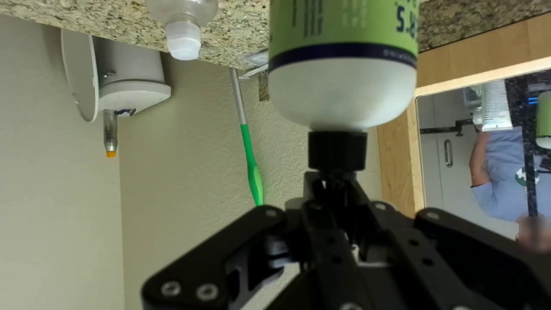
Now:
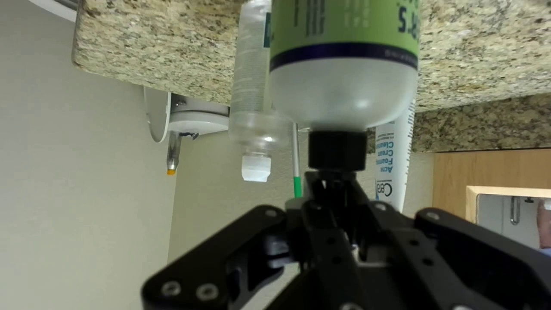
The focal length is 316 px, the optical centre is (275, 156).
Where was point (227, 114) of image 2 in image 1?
[166, 82]
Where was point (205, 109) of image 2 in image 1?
[138, 77]
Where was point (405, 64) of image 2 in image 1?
moved
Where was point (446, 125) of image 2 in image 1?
hidden
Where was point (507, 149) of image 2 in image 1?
[437, 47]
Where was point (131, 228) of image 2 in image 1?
[75, 222]
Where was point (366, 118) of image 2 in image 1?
moved
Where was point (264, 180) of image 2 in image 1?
[195, 54]
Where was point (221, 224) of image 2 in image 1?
[174, 198]
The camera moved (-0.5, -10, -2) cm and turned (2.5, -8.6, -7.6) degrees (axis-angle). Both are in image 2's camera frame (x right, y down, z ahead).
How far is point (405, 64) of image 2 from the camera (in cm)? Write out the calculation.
Match in image 1: it moved, so can't triangulate
Depth by eye ~ 12.6 cm
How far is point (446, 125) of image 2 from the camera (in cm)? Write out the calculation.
Match in image 1: hidden, so can't triangulate
Depth by eye ~ 55.1 cm
